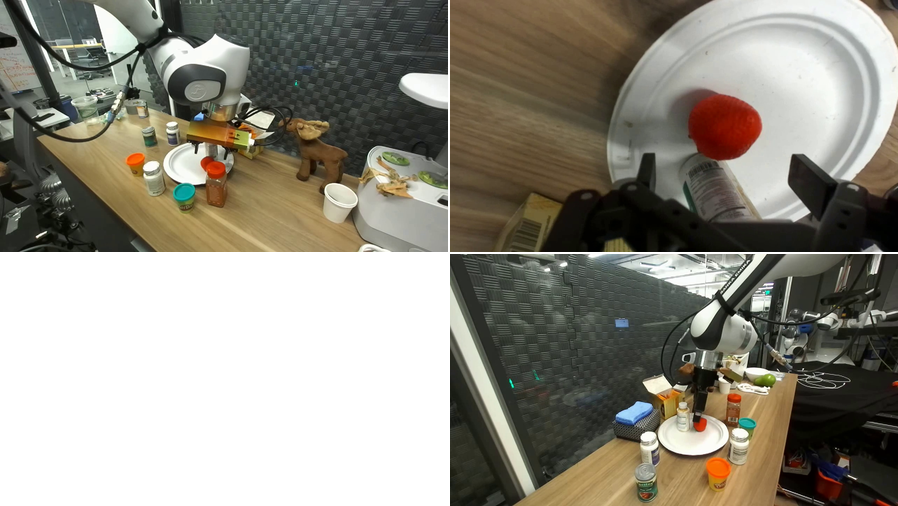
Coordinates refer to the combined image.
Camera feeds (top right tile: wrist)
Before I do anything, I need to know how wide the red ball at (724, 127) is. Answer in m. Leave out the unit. 0.043
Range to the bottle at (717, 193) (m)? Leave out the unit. 0.167
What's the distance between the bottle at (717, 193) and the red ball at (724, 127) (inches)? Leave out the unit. 1.8
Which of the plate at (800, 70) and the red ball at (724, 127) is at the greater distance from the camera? plate
